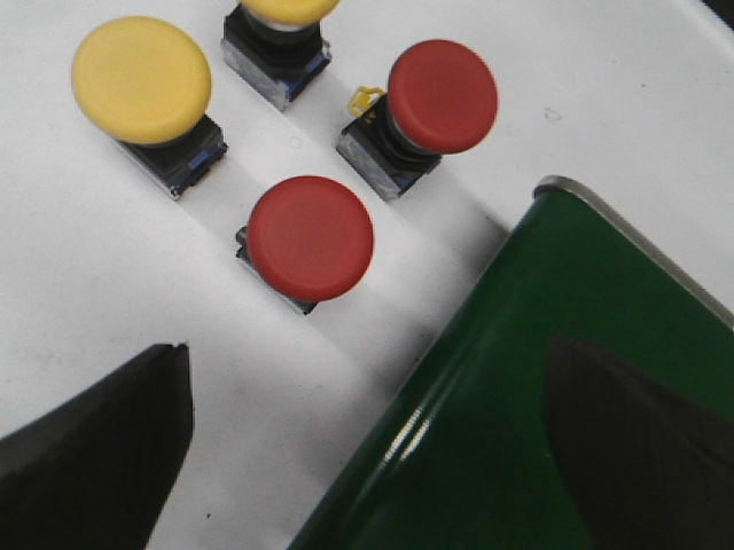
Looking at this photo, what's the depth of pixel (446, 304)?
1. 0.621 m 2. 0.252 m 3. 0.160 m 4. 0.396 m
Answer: 2.
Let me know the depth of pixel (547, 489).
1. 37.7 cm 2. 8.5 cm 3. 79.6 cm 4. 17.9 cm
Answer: 4.
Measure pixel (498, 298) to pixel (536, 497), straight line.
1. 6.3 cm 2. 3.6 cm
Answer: 1.
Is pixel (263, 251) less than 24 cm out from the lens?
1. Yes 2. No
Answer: 1.
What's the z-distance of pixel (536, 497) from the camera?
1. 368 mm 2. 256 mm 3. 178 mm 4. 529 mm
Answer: 3.
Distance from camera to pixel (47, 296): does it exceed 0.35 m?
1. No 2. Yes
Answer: 1.
